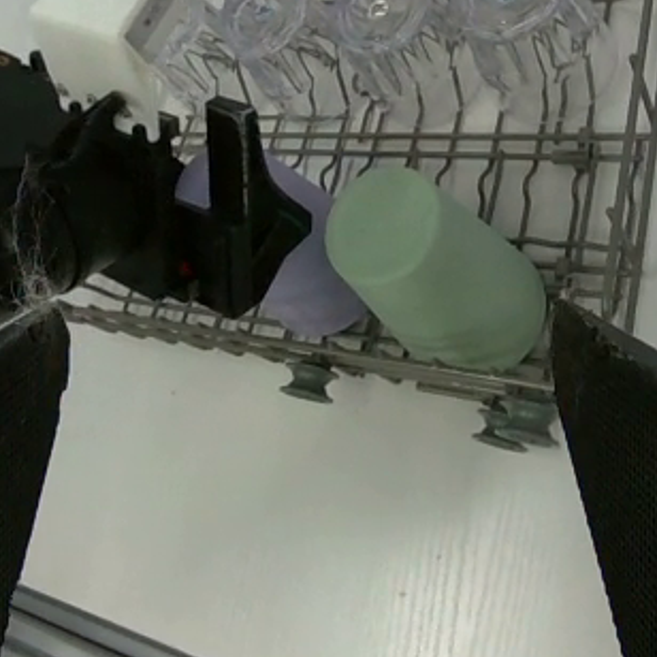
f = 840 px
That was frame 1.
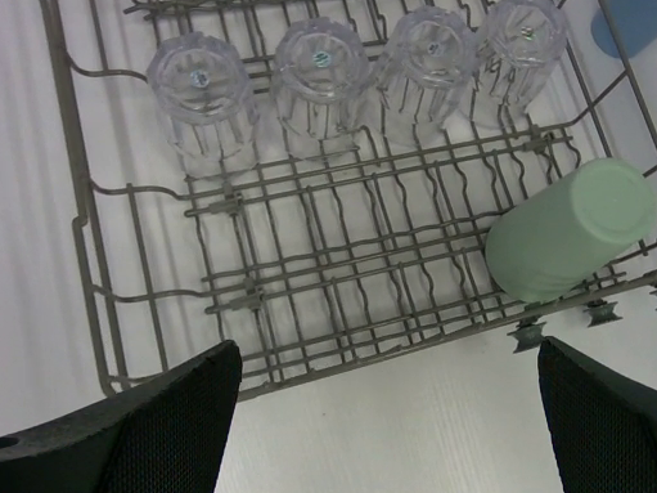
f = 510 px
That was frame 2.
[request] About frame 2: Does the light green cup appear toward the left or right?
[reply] Right.
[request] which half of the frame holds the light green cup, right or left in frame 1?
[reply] Right.
